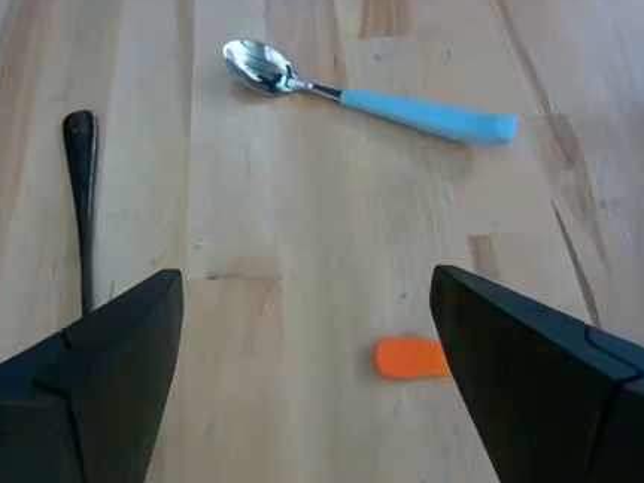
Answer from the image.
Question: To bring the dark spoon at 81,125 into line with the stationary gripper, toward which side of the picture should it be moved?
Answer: Right.

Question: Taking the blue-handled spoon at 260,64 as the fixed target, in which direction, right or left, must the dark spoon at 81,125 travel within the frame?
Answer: Right.

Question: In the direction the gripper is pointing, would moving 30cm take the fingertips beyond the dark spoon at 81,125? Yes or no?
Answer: Yes.

